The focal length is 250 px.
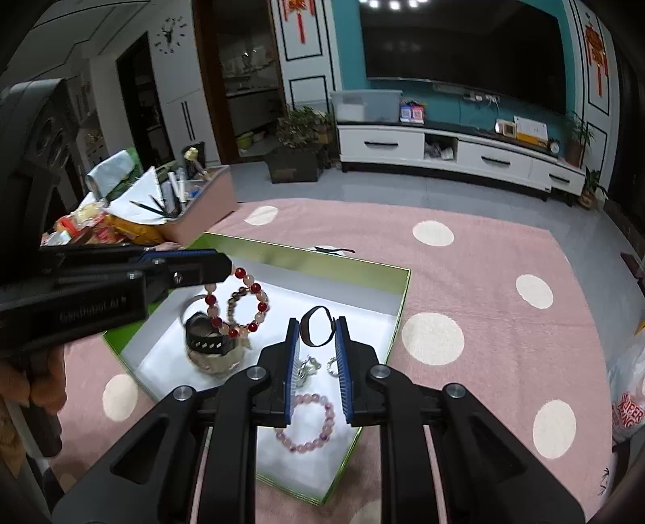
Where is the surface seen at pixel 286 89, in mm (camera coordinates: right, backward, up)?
(-277, -1722, 1453)

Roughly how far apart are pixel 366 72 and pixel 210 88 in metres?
1.594

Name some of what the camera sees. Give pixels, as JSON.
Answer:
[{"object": "red-and-peach bead bracelet", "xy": [238, 302]}, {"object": "black band", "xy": [318, 326]}]

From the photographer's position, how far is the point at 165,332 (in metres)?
0.278

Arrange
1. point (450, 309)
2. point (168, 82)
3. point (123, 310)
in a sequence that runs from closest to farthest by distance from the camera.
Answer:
1. point (123, 310)
2. point (450, 309)
3. point (168, 82)

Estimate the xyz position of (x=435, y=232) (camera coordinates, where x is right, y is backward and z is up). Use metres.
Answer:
(0.196, -0.383, 0.049)

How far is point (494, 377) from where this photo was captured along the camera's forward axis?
0.187 metres

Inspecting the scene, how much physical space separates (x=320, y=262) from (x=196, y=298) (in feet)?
0.628

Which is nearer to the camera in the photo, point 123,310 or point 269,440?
point 123,310

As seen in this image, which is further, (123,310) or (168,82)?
(168,82)

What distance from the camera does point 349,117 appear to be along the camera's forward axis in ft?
4.950

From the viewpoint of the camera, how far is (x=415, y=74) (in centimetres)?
131.7

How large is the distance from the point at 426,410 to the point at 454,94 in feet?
6.789

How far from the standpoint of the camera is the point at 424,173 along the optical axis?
1.605 m

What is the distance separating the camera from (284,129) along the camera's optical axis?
5.731 feet

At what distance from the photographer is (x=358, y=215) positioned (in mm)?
441

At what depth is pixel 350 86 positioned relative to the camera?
158.8cm

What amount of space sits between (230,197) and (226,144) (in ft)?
7.825
